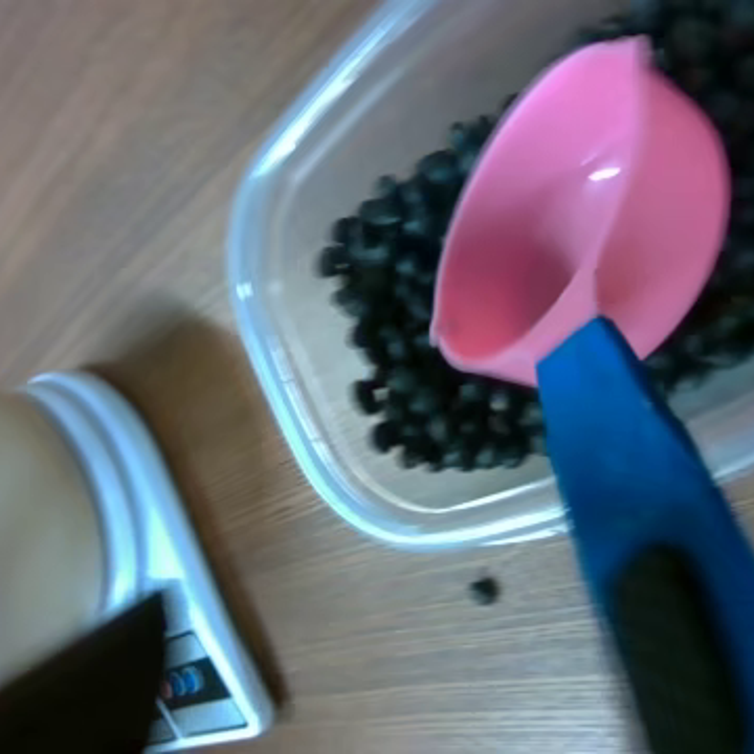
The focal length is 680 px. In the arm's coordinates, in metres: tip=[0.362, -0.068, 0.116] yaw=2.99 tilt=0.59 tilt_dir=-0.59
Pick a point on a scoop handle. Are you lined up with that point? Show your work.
Scoop handle: at (721, 660)
Spot straight below the gripper: (680, 423)
Gap right in the picture ≈ 0.036 m
Gap up in the picture ≈ 0.012 m (measured parallel to the ground, though from here the point appears below the landing spot)
Picture right, in the arm's axes = (cos(yaw), sin(yaw)) = (cos(2.99), sin(2.99)) = (-0.989, 0.151)
Picture up, in the arm's axes = (-sin(yaw), cos(yaw)) = (-0.151, -0.989)
Move = gap right * picture right + gap up * picture up = 0.036 * (-0.989, 0.151) + 0.012 * (-0.151, -0.989) = (-0.037, -0.006) m
New position = tip + move = (0.362, -0.068) + (-0.037, -0.006) = (0.325, -0.074) m
Distance to move = sqrt((-0.037)^2 + (-0.006)^2) = 0.037 m
Lined up (within 0.02 m)? 0.037 >= 0.02, so no
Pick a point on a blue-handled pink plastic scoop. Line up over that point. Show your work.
Blue-handled pink plastic scoop: at (591, 296)
Spot straight below the gripper: (680, 423)
Gap right in the picture ≈ 0.000 m
Gap up in the picture ≈ 0.042 m
Picture right, in the arm's axes = (cos(yaw), sin(yaw)) = (cos(2.99), sin(2.99)) = (-0.989, 0.151)
Picture up, in the arm's axes = (-sin(yaw), cos(yaw)) = (-0.151, -0.989)
Move = gap right * picture right + gap up * picture up = 0.000 * (-0.989, 0.151) + 0.042 * (-0.151, -0.989) = (-0.006, -0.042) m
New position = tip + move = (0.362, -0.068) + (-0.006, -0.042) = (0.356, -0.110) m
Distance to move = sqrt((-0.006)^2 + (-0.042)^2) = 0.042 m
Already lined up (within 0.02 m)? 0.042 >= 0.02, so no
